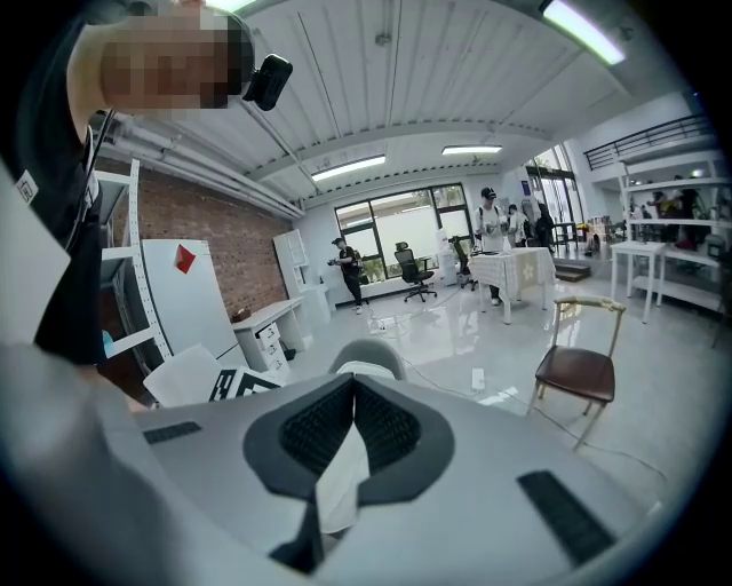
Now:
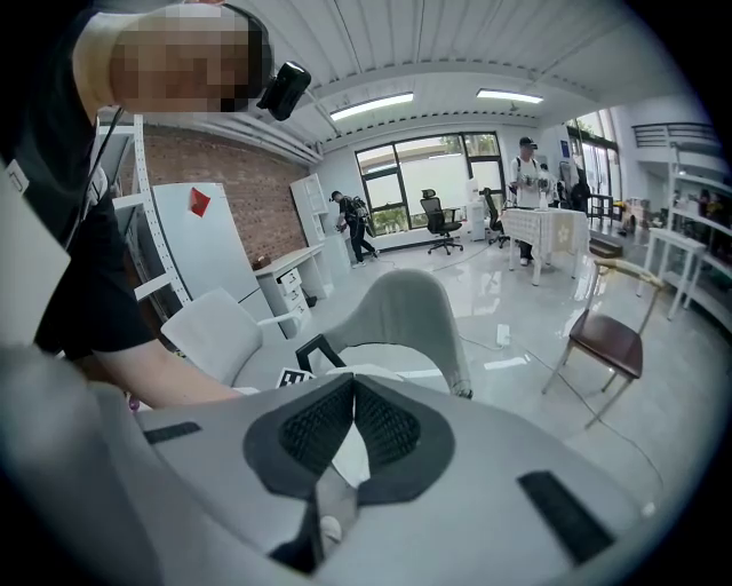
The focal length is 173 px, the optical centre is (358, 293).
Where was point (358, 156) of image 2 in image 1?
[337, 212]
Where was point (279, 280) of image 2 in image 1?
[257, 335]
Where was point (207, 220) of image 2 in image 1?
[191, 276]
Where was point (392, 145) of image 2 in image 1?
[368, 202]
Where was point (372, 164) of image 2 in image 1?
[350, 218]
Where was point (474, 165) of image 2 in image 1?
[442, 215]
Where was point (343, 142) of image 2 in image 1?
[324, 199]
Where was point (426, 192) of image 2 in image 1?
[399, 245]
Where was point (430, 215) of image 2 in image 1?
[404, 266]
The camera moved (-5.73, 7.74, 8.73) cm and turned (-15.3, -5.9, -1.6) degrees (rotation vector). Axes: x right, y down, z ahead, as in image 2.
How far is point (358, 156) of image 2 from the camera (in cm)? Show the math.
Same point in image 1: (337, 212)
Lens distortion: too large to triangulate
Depth by eye: about 357.2 cm
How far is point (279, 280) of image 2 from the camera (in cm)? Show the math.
Same point in image 1: (257, 335)
Lens distortion: too large to triangulate
Depth by eye: about 158.4 cm
